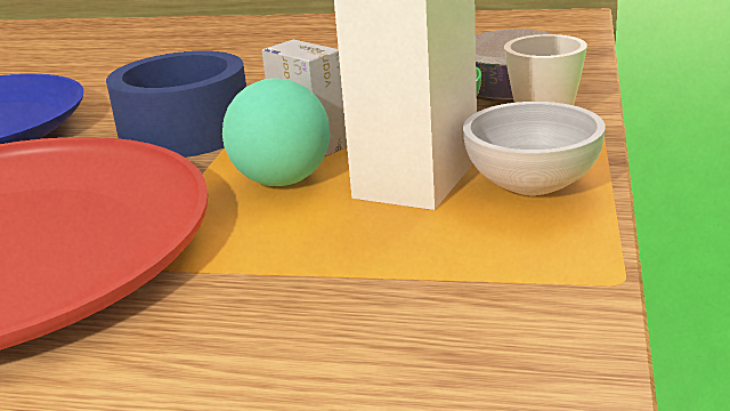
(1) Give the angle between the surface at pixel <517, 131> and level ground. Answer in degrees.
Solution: 66°
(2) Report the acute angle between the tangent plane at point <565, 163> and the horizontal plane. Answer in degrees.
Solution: 80°
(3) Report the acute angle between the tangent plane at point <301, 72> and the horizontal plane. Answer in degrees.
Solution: 90°
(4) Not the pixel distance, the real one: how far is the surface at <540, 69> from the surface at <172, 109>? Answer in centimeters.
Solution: 24.8 cm
